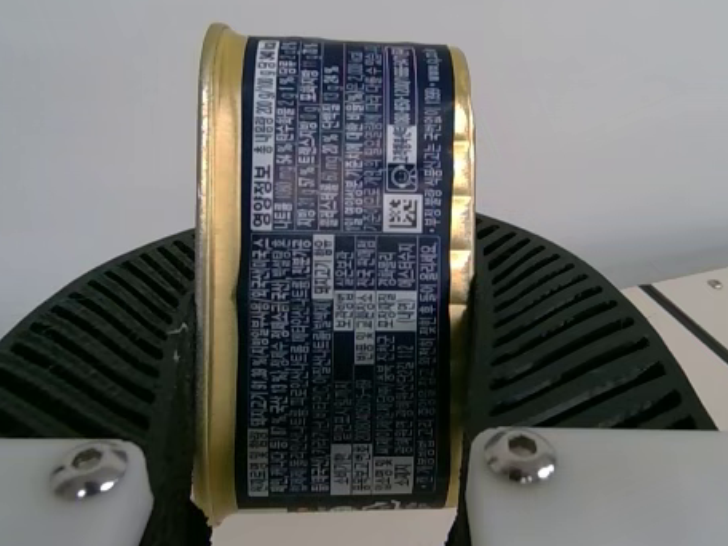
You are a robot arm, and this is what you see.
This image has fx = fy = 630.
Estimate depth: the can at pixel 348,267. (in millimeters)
103 mm
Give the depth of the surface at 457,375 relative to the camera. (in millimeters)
106 mm
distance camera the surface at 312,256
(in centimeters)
10.3 cm
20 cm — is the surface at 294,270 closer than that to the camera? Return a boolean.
True
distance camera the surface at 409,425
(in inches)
4.2 in
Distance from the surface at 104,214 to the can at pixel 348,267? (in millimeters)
357 mm
